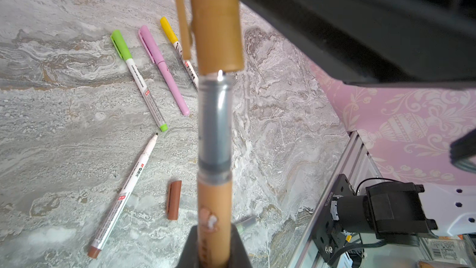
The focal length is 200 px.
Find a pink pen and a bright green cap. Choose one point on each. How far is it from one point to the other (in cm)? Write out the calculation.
Pink pen: at (148, 42), depth ≈ 29.4 cm
Bright green cap: at (118, 40), depth ≈ 26.8 cm
Gap in the image plane ≈ 3.2 cm
Depth gap = 29.4 - 26.8 = 2.6 cm
Straight-line distance = sqrt(gap in the image plane^2 + depth gap^2) = sqrt(3.2^2 + 2.6^2) = 4.1 cm
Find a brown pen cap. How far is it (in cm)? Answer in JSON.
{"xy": [174, 193], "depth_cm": 24.5}
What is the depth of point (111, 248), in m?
0.20
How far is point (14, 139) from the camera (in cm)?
18.7
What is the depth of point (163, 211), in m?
0.24
